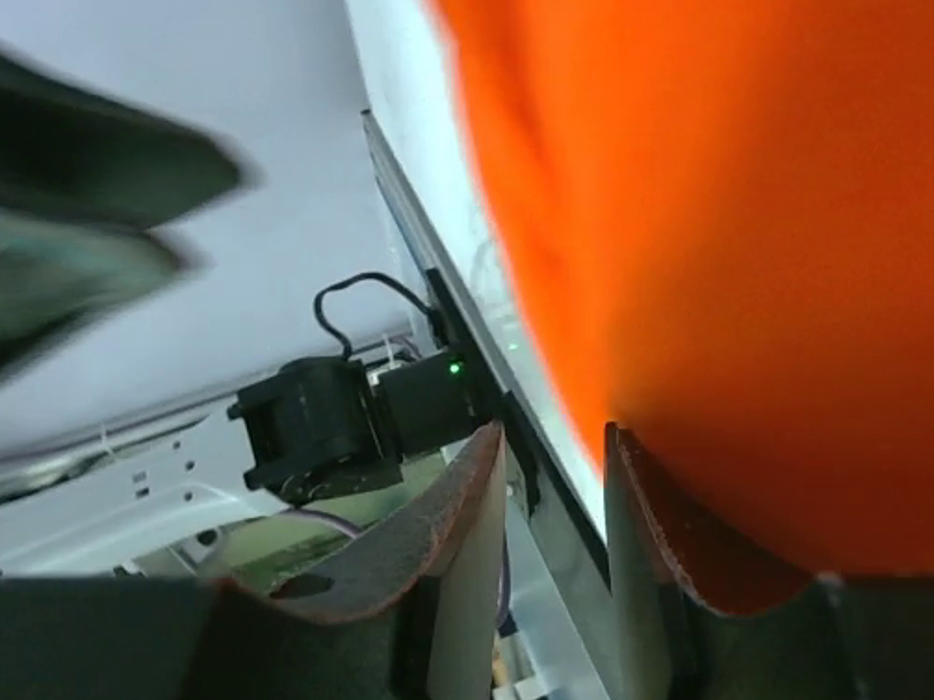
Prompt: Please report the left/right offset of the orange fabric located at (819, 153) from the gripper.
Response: 0.03 metres to the right.

